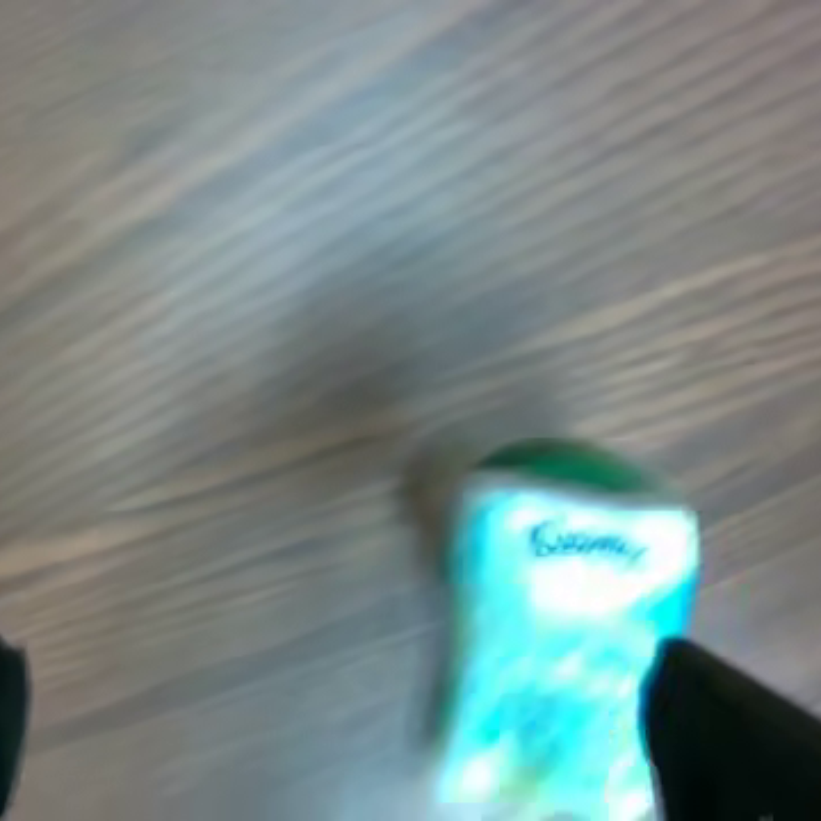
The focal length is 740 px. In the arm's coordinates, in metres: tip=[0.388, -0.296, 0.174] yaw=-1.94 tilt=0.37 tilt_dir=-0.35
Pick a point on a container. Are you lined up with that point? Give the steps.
Container: pixel (571, 639)
Where the gripper would land: (320, 459)
Gap right in the picture ~ 0.057 m
Gap up in the picture ~ -0.023 m
Picture right, in the arm's axes = (cos(yaw), sin(yaw)) = (cos(-1.94), sin(-1.94)) = (-0.361, -0.933)
Picture up, in the arm's axes = (-sin(yaw), cos(yaw)) = (0.933, -0.361)
Move = gap right * picture right + gap up * picture up = 0.057 * (-0.361, -0.933) + (-0.023) * (0.933, -0.361) = (-0.042, -0.045) m
Target = tip + move = (0.388, -0.296) + (-0.042, -0.045) = (0.346, -0.341) m
Distance to move = sqrt((-0.042)**2 + (-0.045)**2) = 0.062 m
Lined up (within 0.02 m)? 0.062 >= 0.02, so no
